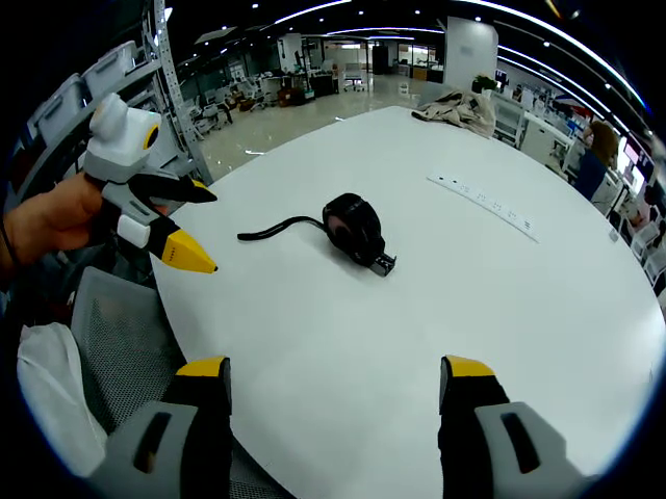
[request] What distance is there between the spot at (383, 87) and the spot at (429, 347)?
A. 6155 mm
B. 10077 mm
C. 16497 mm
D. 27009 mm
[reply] A
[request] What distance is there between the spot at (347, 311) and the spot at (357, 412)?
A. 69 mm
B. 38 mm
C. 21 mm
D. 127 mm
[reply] D
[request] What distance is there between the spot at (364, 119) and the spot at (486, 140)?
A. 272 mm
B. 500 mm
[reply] B
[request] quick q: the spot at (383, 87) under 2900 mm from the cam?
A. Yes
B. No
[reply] B
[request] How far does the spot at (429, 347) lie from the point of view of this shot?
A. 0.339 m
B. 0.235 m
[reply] B
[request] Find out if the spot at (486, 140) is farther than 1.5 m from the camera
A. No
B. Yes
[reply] A
